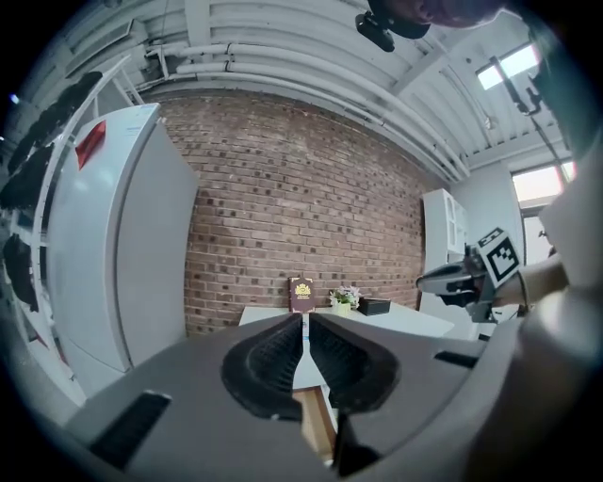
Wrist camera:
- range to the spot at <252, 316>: 70 cm
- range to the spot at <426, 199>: 131 cm
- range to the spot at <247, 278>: 84 cm
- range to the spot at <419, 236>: 135 cm
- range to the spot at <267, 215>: 90 cm
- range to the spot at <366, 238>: 111 cm
